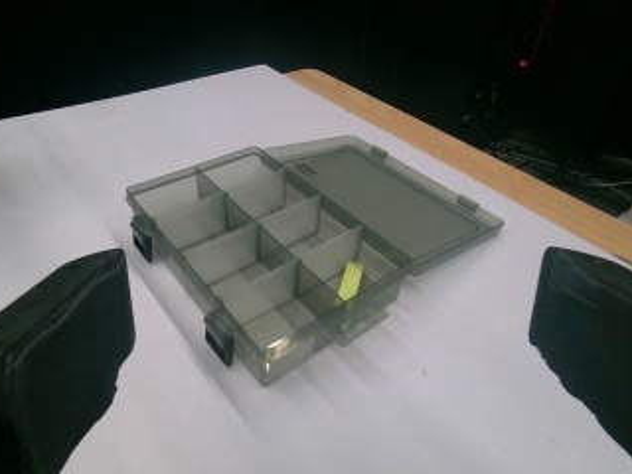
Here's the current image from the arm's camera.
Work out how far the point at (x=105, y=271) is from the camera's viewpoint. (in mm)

About 78 mm.

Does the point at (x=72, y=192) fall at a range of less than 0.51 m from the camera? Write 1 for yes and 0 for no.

1

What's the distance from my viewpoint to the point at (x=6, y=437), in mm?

About 55 mm.

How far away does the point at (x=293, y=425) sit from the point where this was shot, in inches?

About 9.9 in.

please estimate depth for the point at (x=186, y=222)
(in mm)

About 340 mm.

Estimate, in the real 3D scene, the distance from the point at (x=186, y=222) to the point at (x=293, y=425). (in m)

About 0.176 m.

